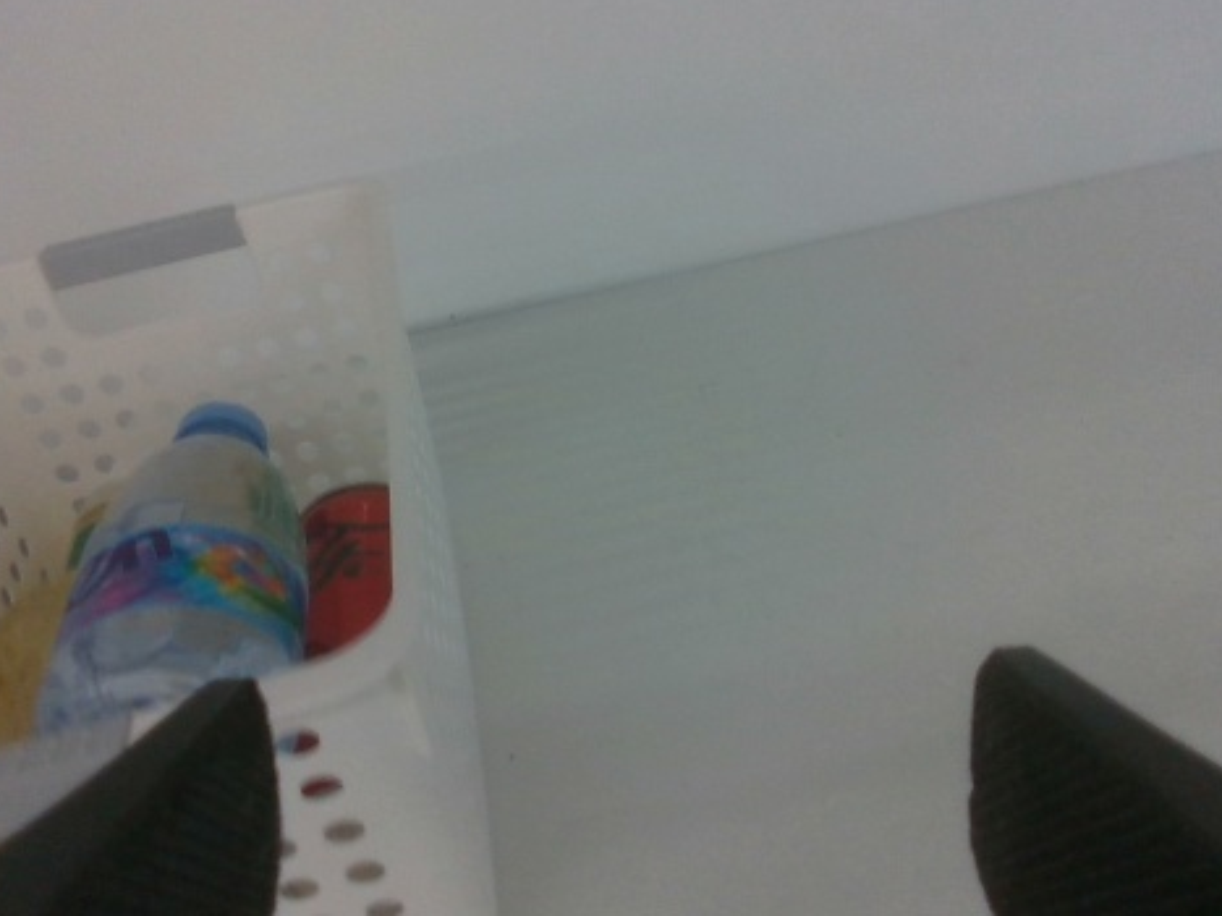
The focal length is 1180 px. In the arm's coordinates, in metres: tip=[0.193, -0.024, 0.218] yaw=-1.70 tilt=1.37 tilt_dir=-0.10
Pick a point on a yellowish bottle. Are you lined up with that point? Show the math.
Yellowish bottle: pixel (6, 681)
Spot straight below the gripper: below the image
Offset right in the image ≈ -0.237 m
Offset up in the image ≈ 0.222 m
Image right, in the arm's axes = (cos(yaw), sin(yaw)) = (cos(-1.70), sin(-1.70)) = (-0.129, -0.992)
Image up, in the arm's axes = (-sin(yaw), cos(yaw)) = (0.992, -0.129)
Move = offset right * image right + offset up * image up = -0.237 * (-0.129, -0.992) + 0.222 * (0.992, -0.129) = (0.251, 0.206) m
Target = tip + move = (0.193, -0.024) + (0.251, 0.206) = (0.444, 0.182) m
Length of the move = sqrt(0.251^2 + 0.206^2) = 0.325 m
Lined up (within 0.02 m)? 0.325 >= 0.02, so no
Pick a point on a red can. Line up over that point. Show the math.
Red can: pixel (351, 556)
Spot straight below the gripper: below the image
Offset right in the image ≈ -0.112 m
Offset up in the image ≈ 0.244 m
Image right, in the arm's axes = (cos(yaw), sin(yaw)) = (cos(-1.70), sin(-1.70)) = (-0.129, -0.992)
Image up, in the arm's axes = (-sin(yaw), cos(yaw)) = (0.992, -0.129)
Move = offset right * image right + offset up * image up = -0.112 * (-0.129, -0.992) + 0.244 * (0.992, -0.129) = (0.256, 0.080) m
Target = tip + move = (0.193, -0.024) + (0.256, 0.080) = (0.449, 0.056) m
Length of the move = sqrt(0.256^2 + 0.080^2) = 0.268 m
Already lined up (within 0.02 m)? 0.268 >= 0.02, so no
